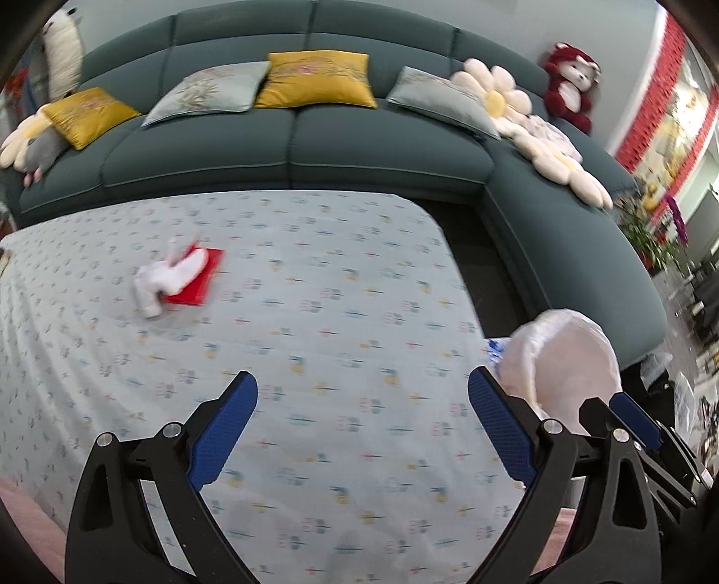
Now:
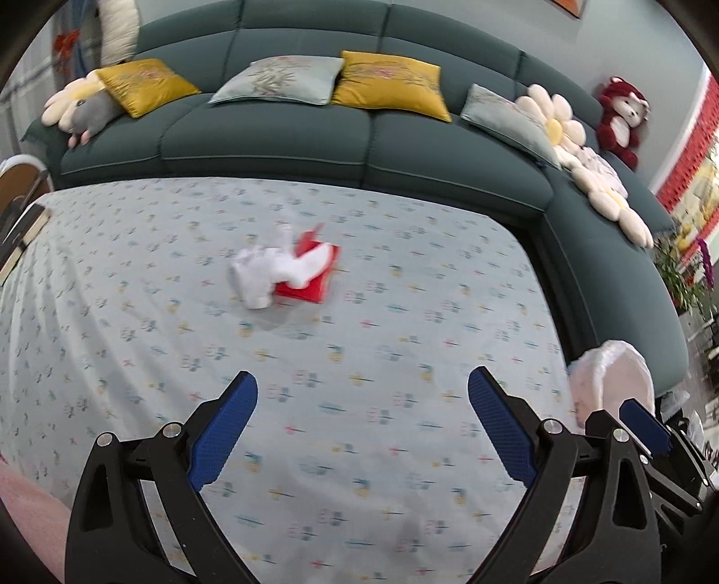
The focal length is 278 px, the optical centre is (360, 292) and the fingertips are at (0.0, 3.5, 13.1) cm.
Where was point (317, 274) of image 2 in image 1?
[191, 279]
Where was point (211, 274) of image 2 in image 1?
[121, 291]
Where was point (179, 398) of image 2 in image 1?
[99, 400]
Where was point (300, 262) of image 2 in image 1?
[174, 270]
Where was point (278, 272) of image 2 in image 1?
[154, 282]
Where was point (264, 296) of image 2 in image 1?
[151, 305]
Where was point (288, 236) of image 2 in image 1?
[172, 248]
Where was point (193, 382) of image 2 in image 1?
[106, 385]
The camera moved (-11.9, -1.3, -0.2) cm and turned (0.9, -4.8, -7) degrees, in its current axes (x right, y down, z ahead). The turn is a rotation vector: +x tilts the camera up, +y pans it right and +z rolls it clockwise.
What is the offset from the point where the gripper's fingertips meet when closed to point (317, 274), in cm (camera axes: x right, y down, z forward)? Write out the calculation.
Same point in image 1: (191, 279)
Lens distortion: too large to triangulate
Depth by eye ≈ 31.0 cm
Right of the camera = (x - centre x) * depth / focal length = (317 - 360) * 31.0 / 278 = -4.8 cm
Down from the camera = (y - centre y) * depth / focal length = (274 - 292) * 31.0 / 278 = -2.0 cm
Offset = (right, down, depth) - fingertips = (-4.8, -2.0, 31.0) - (0.0, 3.5, 13.1) = (-4.8, -5.5, 17.9) cm
If I closed now, would that point be between the fingertips? no
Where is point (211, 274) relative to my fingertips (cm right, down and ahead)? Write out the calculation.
Same point in image 1: (121, 291)
Lens distortion: too large to triangulate
Depth by eye ≈ 29.9 cm
Right of the camera ≈ -17.9 cm
Down from the camera ≈ -2.1 cm
Offset = (right, down, depth) - fingertips = (-17.9, -2.1, 29.9) - (0.0, 3.5, 13.1) = (-17.9, -5.6, 16.8) cm
If I closed now, would that point be between the fingertips? no
